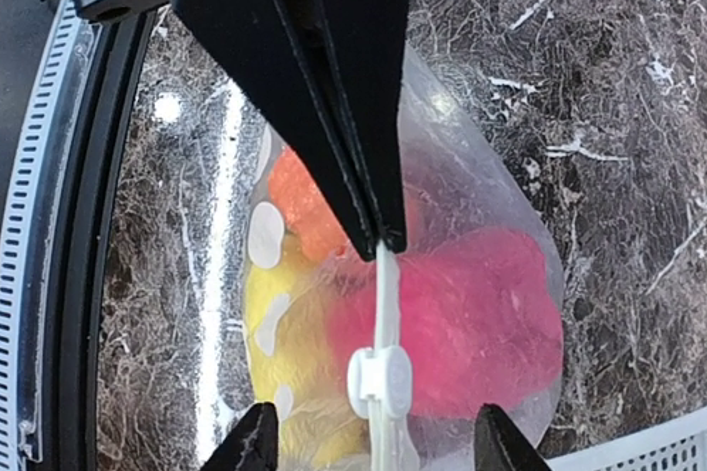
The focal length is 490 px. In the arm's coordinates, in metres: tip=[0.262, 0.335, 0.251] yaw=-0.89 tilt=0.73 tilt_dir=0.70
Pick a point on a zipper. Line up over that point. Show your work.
Zipper: pixel (386, 308)
Going straight down, the gripper lands at: (376, 427)
Gap right in the image ~ 0.002 m
Gap up in the image ~ 0.027 m
Image right, in the arm's axes = (cos(yaw), sin(yaw)) = (cos(-0.89), sin(-0.89)) = (0.629, -0.777)
Image up, in the arm's axes = (-sin(yaw), cos(yaw)) = (0.777, 0.629)
Move = gap right * image right + gap up * image up = 0.002 * (0.629, -0.777) + 0.027 * (0.777, 0.629) = (0.022, 0.015) m
Target = tip + move = (0.262, 0.335) + (0.022, 0.015) = (0.284, 0.350) m
Distance to move = sqrt(0.022**2 + 0.015**2) = 0.027 m
Lined up before moving (within 0.02 m)? 0.027 >= 0.02, so no
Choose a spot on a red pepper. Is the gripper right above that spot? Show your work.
Red pepper: pixel (480, 315)
Going straight down, the gripper lands at: (376, 427)
Gap right in the image ~ 0.034 m
Gap up in the image ~ 0.024 m
Image right, in the arm's axes = (cos(yaw), sin(yaw)) = (cos(-0.89), sin(-0.89)) = (0.629, -0.777)
Image up, in the arm's axes = (-sin(yaw), cos(yaw)) = (0.777, 0.629)
Move = gap right * image right + gap up * image up = 0.034 * (0.629, -0.777) + 0.024 * (0.777, 0.629) = (0.040, -0.011) m
Target = tip + move = (0.262, 0.335) + (0.040, -0.011) = (0.302, 0.324) m
Distance to move = sqrt(0.040**2 + (-0.011)**2) = 0.041 m
Lined up (within 0.02 m)? 0.041 >= 0.02, so no
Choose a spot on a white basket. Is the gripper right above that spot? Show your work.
White basket: pixel (700, 457)
Going straight down, the gripper lands at: (376, 427)
Gap right in the image ~ 0.250 m
Gap up in the image ~ -0.107 m
Image right, in the arm's axes = (cos(yaw), sin(yaw)) = (cos(-0.89), sin(-0.89)) = (0.629, -0.777)
Image up, in the arm's axes = (-sin(yaw), cos(yaw)) = (0.777, 0.629)
Move = gap right * image right + gap up * image up = 0.250 * (0.629, -0.777) + (-0.107) * (0.777, 0.629) = (0.074, -0.262) m
Target = tip + move = (0.262, 0.335) + (0.074, -0.262) = (0.336, 0.073) m
Distance to move = sqrt(0.074**2 + (-0.262)**2) = 0.272 m
Lined up (within 0.02 m)? 0.272 >= 0.02, so no
